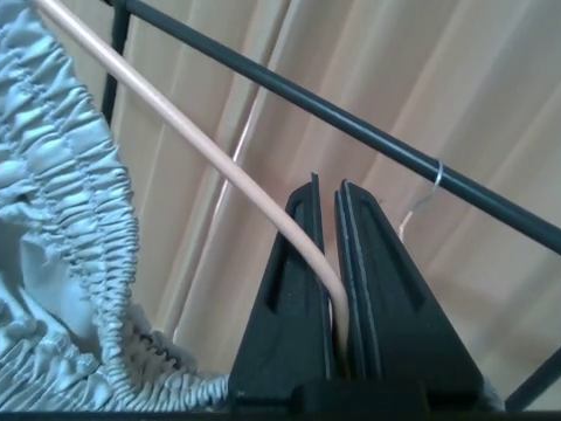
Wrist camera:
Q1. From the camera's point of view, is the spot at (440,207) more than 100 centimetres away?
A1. No.

